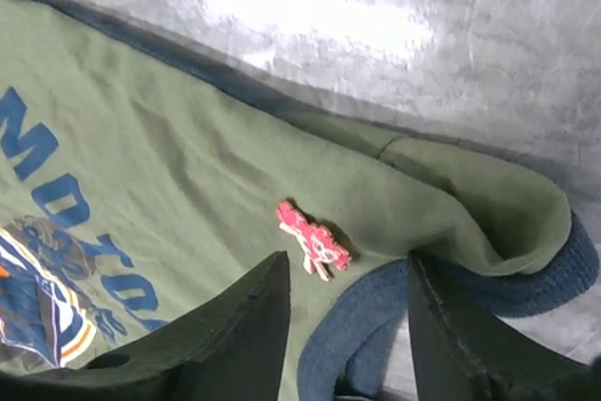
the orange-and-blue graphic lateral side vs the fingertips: Left.
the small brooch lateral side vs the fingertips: Left.
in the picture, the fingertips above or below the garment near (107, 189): Below.
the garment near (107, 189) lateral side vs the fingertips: Left.
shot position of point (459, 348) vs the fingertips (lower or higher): Lower.
